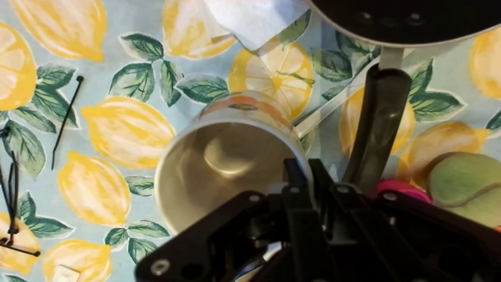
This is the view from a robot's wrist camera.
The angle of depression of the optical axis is 70 deg.
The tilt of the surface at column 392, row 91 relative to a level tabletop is 5 deg.
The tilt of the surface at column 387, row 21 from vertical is 33 deg.
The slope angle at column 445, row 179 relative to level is 74 deg.
